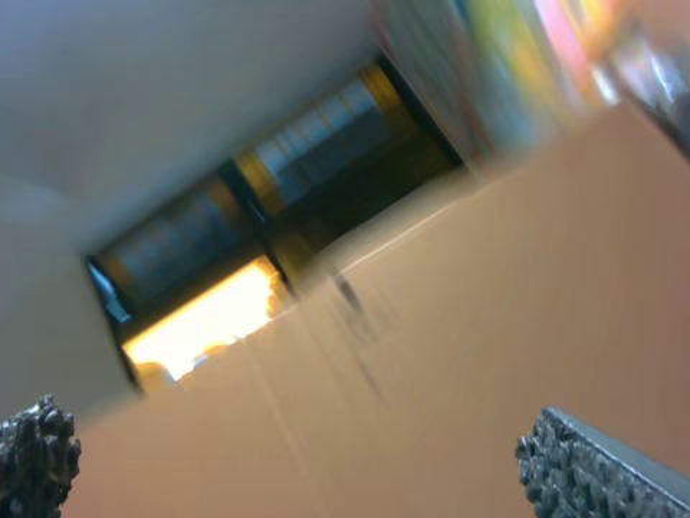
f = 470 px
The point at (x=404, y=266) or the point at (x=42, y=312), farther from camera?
the point at (x=42, y=312)
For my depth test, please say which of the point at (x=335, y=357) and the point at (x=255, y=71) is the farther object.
the point at (x=255, y=71)
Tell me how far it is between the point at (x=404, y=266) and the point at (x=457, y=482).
~381 millimetres
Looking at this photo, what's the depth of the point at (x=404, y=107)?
~2985 millimetres
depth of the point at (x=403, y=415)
~842 millimetres
